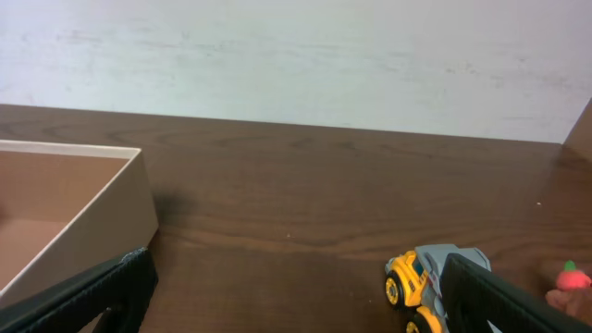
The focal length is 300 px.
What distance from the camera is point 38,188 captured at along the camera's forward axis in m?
0.322

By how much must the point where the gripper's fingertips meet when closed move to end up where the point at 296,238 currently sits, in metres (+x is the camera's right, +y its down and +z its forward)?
(0.004, 0.048, 0.246)

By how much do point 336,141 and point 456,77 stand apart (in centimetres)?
24.3

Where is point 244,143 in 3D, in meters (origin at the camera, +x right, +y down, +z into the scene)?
(-0.084, -0.037, 0.522)

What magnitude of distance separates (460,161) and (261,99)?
14.72 inches

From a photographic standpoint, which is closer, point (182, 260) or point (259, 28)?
point (182, 260)

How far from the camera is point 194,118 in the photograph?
601 millimetres

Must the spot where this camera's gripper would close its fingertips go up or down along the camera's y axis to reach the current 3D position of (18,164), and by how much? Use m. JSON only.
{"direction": "up", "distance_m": 0.036}

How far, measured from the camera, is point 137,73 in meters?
0.563

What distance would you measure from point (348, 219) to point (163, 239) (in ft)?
0.706

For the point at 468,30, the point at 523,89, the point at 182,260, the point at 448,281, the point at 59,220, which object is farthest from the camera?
the point at 523,89

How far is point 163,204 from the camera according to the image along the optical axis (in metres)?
0.374

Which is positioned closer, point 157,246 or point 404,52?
point 157,246

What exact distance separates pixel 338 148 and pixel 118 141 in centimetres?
37.5

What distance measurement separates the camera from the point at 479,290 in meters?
0.075

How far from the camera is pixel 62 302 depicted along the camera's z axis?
63mm

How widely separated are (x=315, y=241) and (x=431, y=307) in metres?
0.138

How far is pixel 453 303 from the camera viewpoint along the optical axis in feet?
0.287

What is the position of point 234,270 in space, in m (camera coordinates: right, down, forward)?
(-0.058, 0.105, 0.297)

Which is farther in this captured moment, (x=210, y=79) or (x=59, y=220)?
(x=210, y=79)

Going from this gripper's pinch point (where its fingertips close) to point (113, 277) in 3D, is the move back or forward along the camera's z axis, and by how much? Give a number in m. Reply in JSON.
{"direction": "back", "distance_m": 0.018}

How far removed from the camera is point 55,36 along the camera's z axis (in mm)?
536

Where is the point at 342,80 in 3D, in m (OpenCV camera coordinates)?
(0.090, -0.154, 0.547)

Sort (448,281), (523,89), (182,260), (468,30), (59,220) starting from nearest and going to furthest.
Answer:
(448,281)
(182,260)
(59,220)
(468,30)
(523,89)

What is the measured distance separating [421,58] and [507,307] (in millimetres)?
535

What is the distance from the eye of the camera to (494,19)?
48.5 cm

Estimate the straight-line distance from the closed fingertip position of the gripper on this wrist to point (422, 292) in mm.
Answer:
187
